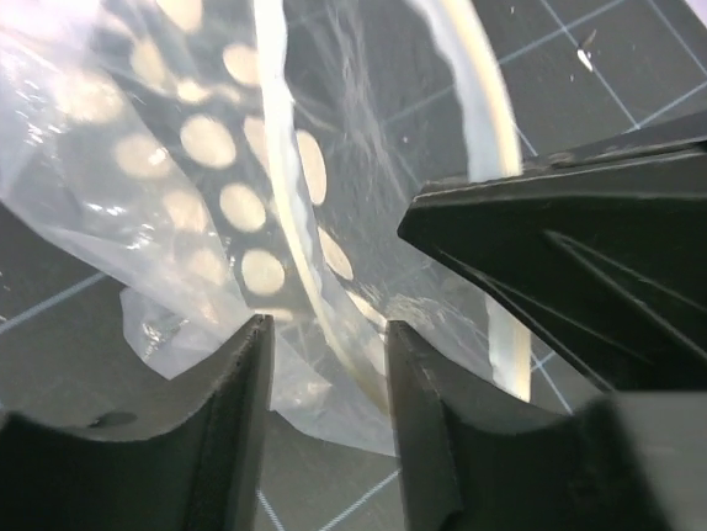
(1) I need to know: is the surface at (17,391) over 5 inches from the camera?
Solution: Yes
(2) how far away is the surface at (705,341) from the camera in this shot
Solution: 4 inches
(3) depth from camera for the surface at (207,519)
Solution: 3 inches
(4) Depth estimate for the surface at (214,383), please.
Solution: 4 inches
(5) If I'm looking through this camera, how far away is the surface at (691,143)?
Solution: 4 inches
